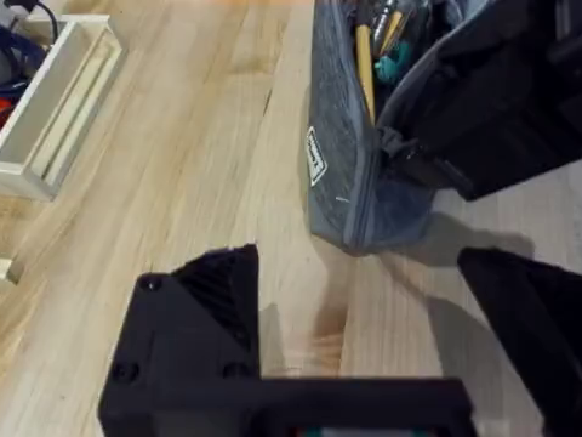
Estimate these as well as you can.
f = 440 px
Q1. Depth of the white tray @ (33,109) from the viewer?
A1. It's about 37.2cm away.

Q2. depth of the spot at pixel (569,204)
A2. Close to 30.9cm.

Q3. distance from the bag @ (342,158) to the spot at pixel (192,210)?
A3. Roughly 13.5cm.

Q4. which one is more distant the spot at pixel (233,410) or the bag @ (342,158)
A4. The bag @ (342,158) is deeper.

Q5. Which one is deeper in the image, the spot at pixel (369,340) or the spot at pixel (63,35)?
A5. That's the spot at pixel (63,35).

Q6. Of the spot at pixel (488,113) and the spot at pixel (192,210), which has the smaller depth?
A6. Pretty sure it's the spot at pixel (488,113).

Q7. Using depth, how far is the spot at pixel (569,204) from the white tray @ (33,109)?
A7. Straight line: 42.4cm.

